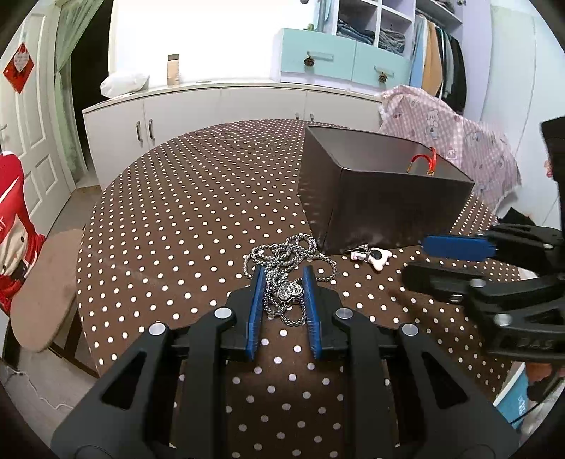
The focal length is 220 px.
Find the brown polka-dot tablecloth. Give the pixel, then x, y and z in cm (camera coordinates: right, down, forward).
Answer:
[184, 219], at (-8.2, 0.0, 16.8)

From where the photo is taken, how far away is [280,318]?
110 millimetres

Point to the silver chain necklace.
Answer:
(283, 261)

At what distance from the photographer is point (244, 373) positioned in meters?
0.08

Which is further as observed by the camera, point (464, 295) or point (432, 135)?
point (432, 135)

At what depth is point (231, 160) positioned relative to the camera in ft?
0.87

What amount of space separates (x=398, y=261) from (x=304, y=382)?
0.370 feet

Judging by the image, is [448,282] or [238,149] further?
[238,149]

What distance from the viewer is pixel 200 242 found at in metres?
0.15

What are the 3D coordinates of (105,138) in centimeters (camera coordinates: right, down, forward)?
(-88.4, -39.9, 75.7)

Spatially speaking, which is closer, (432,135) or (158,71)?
(432,135)

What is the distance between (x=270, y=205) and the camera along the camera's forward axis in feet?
0.63

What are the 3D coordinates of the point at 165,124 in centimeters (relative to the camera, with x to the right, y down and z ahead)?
(-53.5, -42.7, 81.1)

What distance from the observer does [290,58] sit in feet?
2.64

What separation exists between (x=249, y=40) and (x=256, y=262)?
1.38m

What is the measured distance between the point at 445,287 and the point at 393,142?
6.58 inches

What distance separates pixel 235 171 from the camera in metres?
0.24

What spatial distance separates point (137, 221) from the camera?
0.16m

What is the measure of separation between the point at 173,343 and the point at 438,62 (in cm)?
147.2
